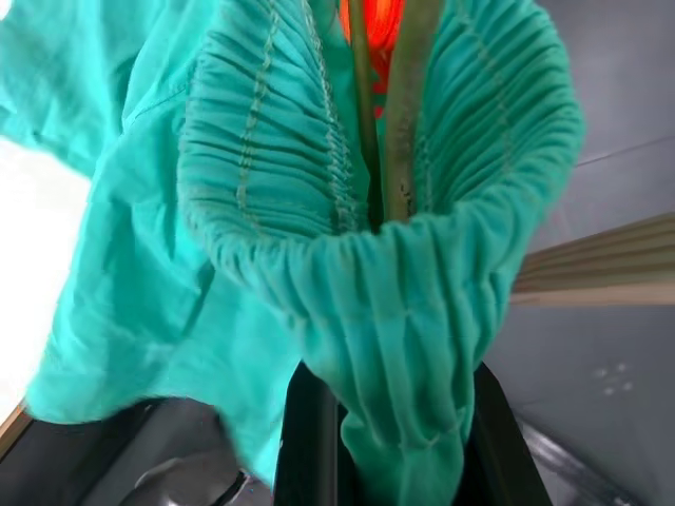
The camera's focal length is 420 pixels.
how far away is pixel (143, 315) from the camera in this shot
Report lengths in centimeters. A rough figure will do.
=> roughly 14 centimeters
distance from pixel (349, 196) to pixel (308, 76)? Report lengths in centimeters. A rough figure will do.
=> roughly 3 centimeters
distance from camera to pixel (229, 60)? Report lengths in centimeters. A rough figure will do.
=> roughly 9 centimeters
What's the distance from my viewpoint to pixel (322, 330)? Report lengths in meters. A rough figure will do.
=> roughly 0.06 meters
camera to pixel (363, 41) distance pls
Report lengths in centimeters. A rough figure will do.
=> roughly 10 centimeters
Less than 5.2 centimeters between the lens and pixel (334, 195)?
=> no
